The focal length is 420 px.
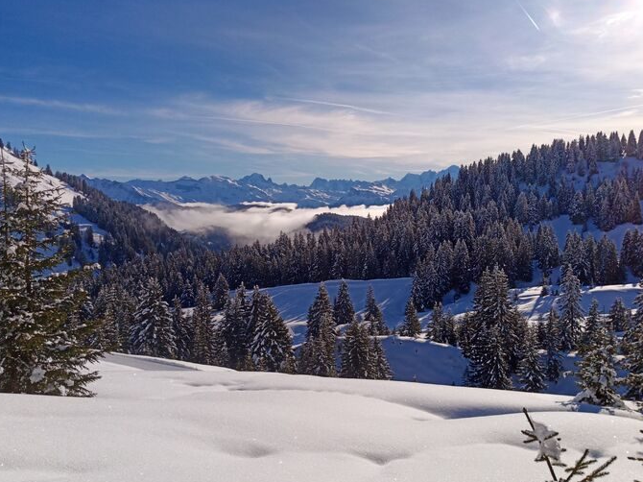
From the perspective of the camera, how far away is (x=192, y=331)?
2204 inches

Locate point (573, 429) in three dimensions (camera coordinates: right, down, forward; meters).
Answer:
(4.20, 3.14, 6.99)

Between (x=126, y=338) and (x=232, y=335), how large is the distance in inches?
524

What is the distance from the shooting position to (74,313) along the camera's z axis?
488 inches

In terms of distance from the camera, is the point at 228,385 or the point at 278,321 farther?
the point at 278,321

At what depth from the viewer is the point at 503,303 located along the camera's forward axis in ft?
132

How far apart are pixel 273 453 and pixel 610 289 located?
9061 centimetres

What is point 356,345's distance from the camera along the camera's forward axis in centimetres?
4176

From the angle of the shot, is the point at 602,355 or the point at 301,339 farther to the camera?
the point at 301,339

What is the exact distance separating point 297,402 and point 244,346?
49.3m

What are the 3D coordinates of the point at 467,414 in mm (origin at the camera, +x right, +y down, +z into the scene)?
(3074, 3629, 8833)

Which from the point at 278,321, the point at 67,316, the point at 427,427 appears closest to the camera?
the point at 427,427

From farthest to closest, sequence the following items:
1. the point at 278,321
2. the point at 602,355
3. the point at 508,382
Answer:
the point at 278,321, the point at 508,382, the point at 602,355

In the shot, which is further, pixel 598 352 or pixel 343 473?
pixel 598 352

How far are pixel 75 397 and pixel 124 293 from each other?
210 feet

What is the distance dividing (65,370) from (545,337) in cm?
5307

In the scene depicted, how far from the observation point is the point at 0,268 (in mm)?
10765

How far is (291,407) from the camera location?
813 cm

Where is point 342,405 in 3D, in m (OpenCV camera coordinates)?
(0.43, 3.36, 8.64)

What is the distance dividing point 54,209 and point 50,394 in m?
4.90

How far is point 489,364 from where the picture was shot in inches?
1509

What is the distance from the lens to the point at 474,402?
945 centimetres

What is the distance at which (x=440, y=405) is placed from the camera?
9.31m
